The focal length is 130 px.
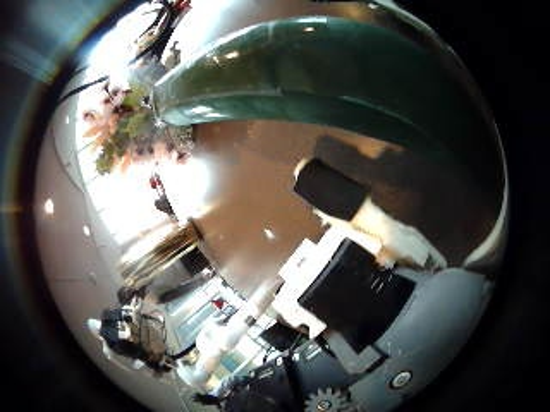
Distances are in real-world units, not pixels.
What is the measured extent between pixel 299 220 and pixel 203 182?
155 mm

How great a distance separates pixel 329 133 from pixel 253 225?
0.12 m

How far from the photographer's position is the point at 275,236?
129mm

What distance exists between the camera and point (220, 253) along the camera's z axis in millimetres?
302

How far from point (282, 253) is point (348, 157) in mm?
113

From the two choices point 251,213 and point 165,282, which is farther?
point 165,282

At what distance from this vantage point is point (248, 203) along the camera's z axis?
133mm

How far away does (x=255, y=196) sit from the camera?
0.12 meters

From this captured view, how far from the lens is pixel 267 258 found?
163mm

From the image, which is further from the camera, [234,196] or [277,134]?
[234,196]

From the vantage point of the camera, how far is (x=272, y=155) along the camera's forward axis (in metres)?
0.09

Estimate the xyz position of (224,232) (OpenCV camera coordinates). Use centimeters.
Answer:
(-8.1, 5.2, 21.5)

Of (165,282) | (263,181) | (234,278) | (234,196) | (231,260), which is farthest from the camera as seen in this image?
(165,282)

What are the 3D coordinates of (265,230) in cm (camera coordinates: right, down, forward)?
(-0.6, 3.0, 13.6)

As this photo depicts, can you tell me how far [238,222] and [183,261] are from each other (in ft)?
4.38

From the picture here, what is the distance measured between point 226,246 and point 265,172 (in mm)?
203

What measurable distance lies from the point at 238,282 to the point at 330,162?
0.42 m

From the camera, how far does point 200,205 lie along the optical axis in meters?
0.24

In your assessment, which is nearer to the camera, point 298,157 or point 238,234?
point 298,157

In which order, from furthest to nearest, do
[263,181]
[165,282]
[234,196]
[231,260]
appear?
[165,282] > [231,260] > [234,196] > [263,181]

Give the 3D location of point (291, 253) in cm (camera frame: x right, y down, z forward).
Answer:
(2.0, 5.1, 12.6)

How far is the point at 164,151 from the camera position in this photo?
0.13 metres

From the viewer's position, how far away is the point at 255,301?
36.5cm
